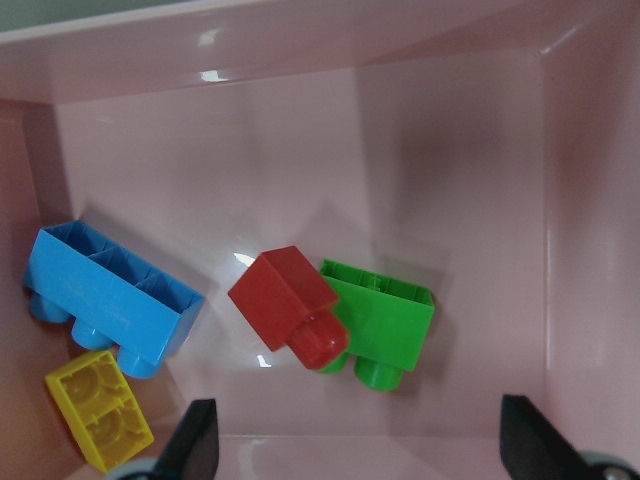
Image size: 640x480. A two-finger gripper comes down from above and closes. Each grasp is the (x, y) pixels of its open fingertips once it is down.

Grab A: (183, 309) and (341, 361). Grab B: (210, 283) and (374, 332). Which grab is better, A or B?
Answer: B

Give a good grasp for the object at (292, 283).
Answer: [[260, 342], [334, 259]]

